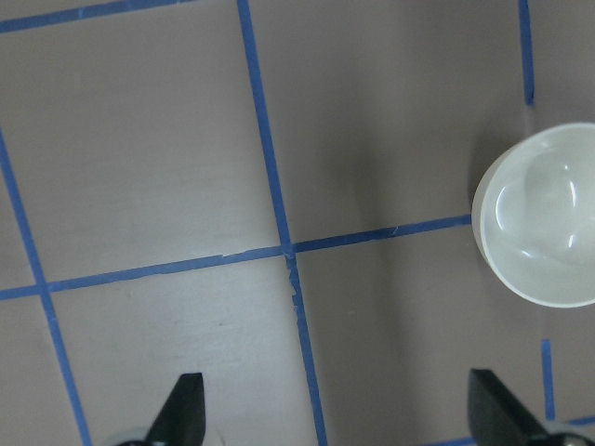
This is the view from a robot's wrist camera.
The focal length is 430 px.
* **pixel x=267, y=298 depth from viewpoint:** 0.42 meters.
* **pixel x=291, y=328 camera distance:** 0.43 meters.
* **distance from camera to pixel x=346, y=43:** 0.38 meters.
* **pixel x=422, y=29 depth estimate:** 0.38 meters.
* **lens-to-pixel x=541, y=159 distance:** 0.40 meters.
* **distance camera to pixel x=434, y=135:** 0.40 meters.
* **range to pixel x=144, y=245:** 0.41 meters.
* **distance pixel x=422, y=29 to pixel x=267, y=298:** 0.29 meters.
